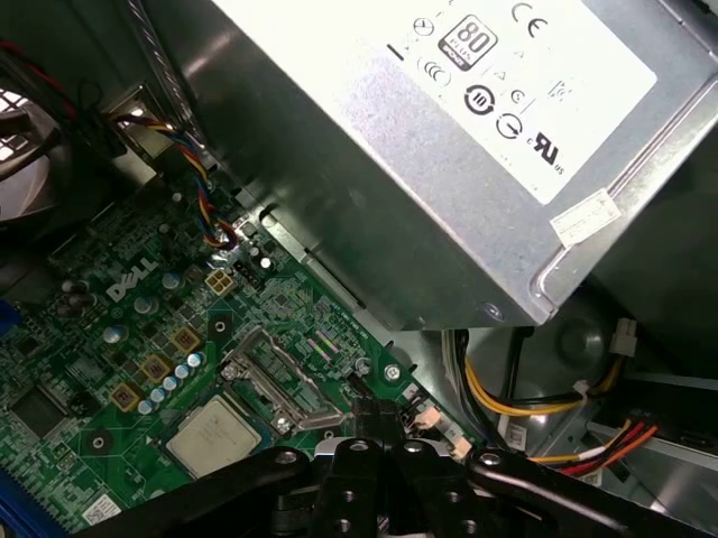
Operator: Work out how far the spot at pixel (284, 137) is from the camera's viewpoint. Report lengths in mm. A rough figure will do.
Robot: 122
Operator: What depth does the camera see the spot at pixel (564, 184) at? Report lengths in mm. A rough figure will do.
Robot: 93
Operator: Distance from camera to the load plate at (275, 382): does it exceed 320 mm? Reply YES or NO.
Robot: NO
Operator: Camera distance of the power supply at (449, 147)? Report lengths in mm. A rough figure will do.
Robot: 90
